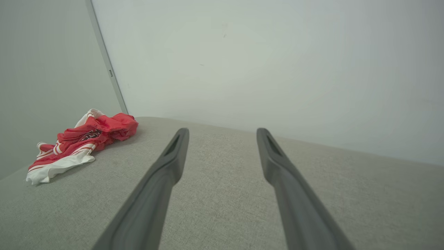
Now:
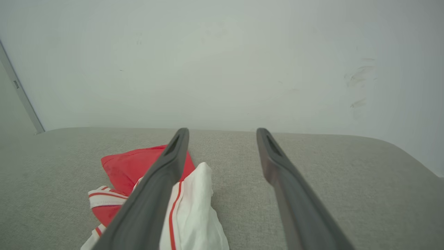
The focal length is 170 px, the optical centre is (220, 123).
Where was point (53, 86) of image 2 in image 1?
[140, 77]
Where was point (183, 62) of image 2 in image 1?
[270, 57]
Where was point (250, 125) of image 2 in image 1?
[343, 139]
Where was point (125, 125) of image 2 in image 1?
[197, 119]
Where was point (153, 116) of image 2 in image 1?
[226, 114]
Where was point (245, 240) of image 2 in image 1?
out of view
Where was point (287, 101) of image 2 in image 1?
[407, 114]
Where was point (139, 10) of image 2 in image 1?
[228, 0]
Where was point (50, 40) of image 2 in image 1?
[141, 34]
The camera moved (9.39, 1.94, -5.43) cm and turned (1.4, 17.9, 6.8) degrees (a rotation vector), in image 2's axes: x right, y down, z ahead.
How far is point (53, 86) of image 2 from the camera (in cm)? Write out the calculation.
In image 1: (140, 77)
Lens distortion: too large to triangulate
Estimated depth ~ 75.9 cm
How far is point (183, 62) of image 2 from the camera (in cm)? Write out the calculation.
In image 1: (270, 57)
Lens distortion: small
Corrected for the turn = (270, 57) rotated by (-1.4, -17.9, -6.8) degrees = (208, 62)
Shift in x = 208 - 183 = 25 px
Pixels from centre = 208 - 220 = -12 px
Depth = (focal length * move right - pixels from centre * move ahead) / shift = (170 * 9.39 - (-12) * (-5.43)) / 25 = (1596.3 - 65.16) / 25 = 1531.14 / 25 = 61.2 cm
